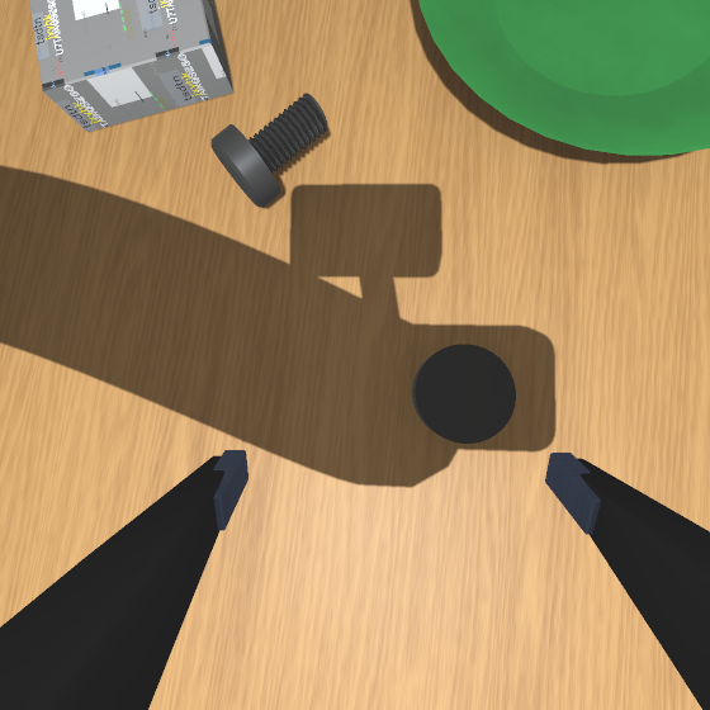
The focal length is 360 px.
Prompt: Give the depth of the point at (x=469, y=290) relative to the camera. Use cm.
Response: 19.1 centimeters

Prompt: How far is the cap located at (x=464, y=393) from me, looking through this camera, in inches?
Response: 6.7 inches

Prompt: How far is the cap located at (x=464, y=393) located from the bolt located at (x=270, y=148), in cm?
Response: 15.3 centimeters

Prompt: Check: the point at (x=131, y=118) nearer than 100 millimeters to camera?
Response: Nope

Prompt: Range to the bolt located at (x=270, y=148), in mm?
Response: 178 millimeters

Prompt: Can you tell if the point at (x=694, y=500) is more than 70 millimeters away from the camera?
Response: Yep

